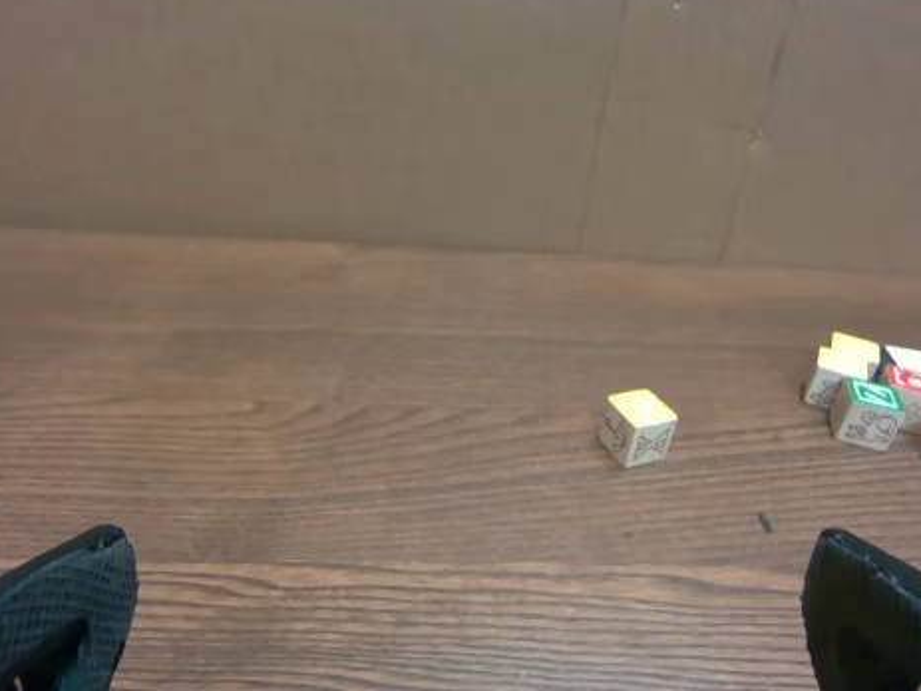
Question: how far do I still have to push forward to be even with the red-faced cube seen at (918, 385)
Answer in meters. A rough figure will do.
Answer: Approx. 0.29 meters

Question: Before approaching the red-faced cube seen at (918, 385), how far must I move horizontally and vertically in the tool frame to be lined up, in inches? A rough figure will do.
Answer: 12 inches right and 5 inches down

